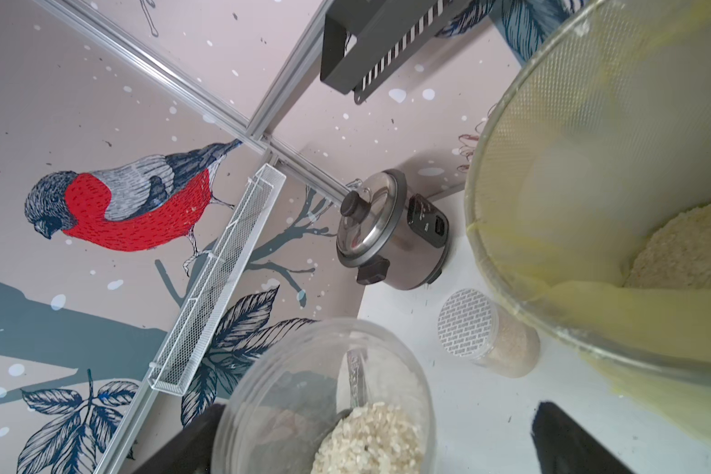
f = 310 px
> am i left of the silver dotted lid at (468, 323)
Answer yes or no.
yes
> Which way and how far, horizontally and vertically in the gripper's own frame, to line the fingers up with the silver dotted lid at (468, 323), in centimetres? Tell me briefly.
It's 10.6 centimeters to the right and 17.0 centimeters down.
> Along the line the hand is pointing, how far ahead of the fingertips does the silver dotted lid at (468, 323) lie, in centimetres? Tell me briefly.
The silver dotted lid at (468, 323) is 24.3 centimeters ahead.
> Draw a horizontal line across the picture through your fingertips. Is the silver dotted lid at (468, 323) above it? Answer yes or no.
Yes.
